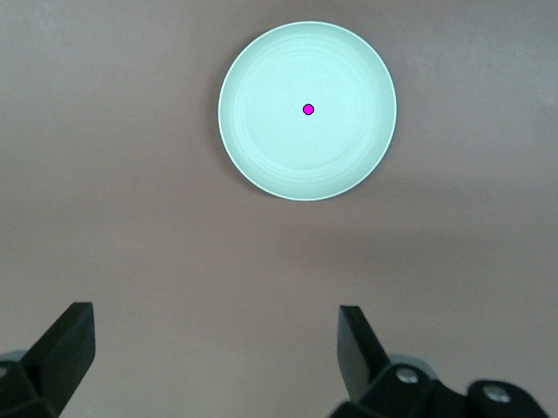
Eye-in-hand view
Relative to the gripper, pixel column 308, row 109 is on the right.
